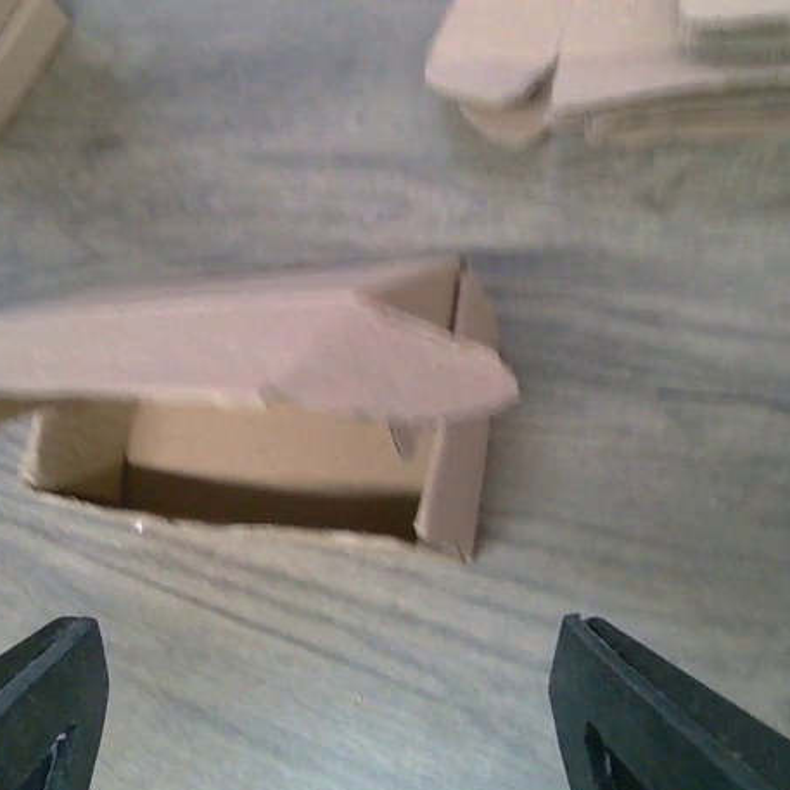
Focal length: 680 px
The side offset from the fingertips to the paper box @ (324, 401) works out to 0.1 centimetres to the left.
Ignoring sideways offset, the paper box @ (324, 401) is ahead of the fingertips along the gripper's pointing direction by 3.1 centimetres.
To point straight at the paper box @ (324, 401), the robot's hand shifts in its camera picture up.
